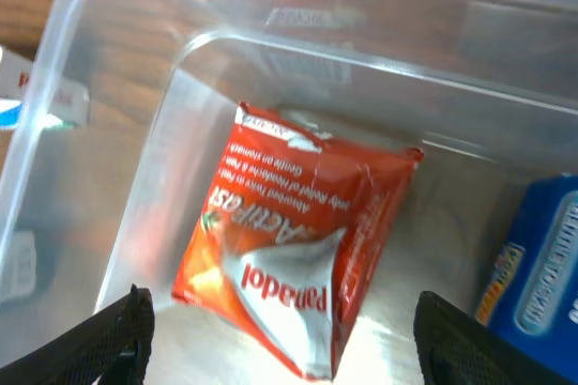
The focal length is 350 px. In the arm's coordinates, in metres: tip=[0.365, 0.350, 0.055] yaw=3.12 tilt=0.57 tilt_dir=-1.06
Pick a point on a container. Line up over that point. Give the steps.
Container: pixel (483, 80)
Where the gripper would land: (327, 276)
Error right in the image ≈ 0.063 m
Error up in the image ≈ 0.083 m
Image right, in the arm's axes = (cos(yaw), sin(yaw)) = (cos(3.12), sin(3.12)) = (-1.000, 0.022)
Image up, in the arm's axes = (-sin(yaw), cos(yaw)) = (-0.022, -1.000)
Move = error right · image right + error up · image up = 0.063 · (-1.000, 0.022) + 0.083 · (-0.022, -1.000) = (-0.065, -0.082) m
Target = tip + move = (0.365, 0.350) + (-0.065, -0.082) = (0.300, 0.268) m
Length of the move = √((-0.065)² + (-0.082)²) = 0.105 m
Already lined up (within 0.02 m)? 0.105 ≥ 0.02, so no
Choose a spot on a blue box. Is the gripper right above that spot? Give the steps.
Blue box: pixel (554, 304)
Where the gripper would land: (327, 276)
Error right in the image ≈ 0.074 m
Error up in the image ≈ 0.003 m
Image right, in the arm's axes = (cos(yaw), sin(yaw)) = (cos(3.12), sin(3.12)) = (-1.000, 0.022)
Image up, in the arm's axes = (-sin(yaw), cos(yaw)) = (-0.022, -1.000)
Move = error right · image right + error up · image up = 0.074 · (-1.000, 0.022) + 0.003 · (-0.022, -1.000) = (-0.074, -0.001) m
Target = tip + move = (0.365, 0.350) + (-0.074, -0.001) = (0.291, 0.349) m
Length of the move = √((-0.074)² + (-0.001)²) = 0.074 m
Lined up (within 0.02 m)? 0.074 ≥ 0.02, so no
